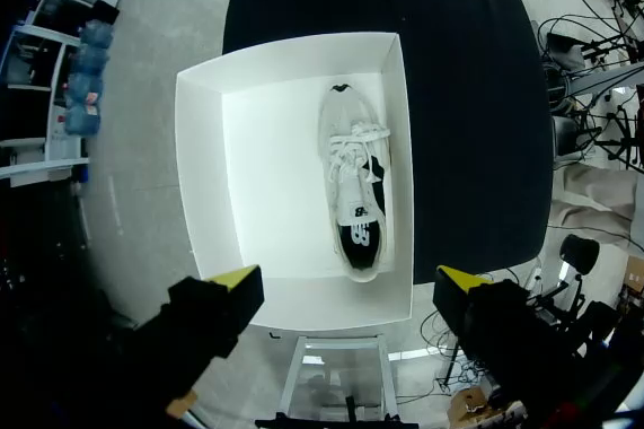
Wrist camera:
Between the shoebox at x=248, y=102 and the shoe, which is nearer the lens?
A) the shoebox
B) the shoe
B)
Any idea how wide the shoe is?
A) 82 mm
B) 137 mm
A)
